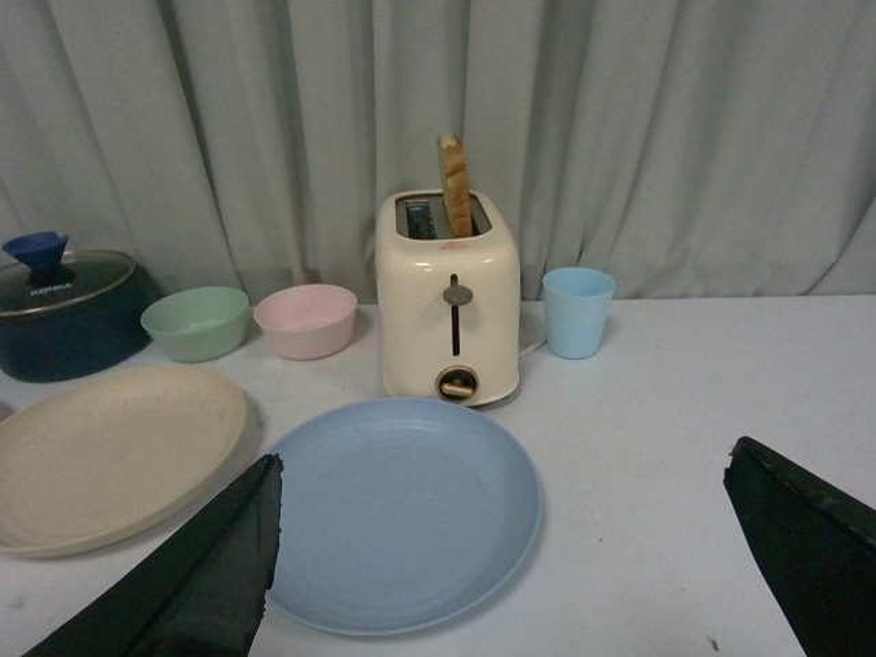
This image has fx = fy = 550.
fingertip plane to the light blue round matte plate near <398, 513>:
22 centimeters
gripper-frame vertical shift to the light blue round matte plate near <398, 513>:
Down by 26 centimeters
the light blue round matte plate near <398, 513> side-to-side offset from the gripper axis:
Left by 4 centimeters
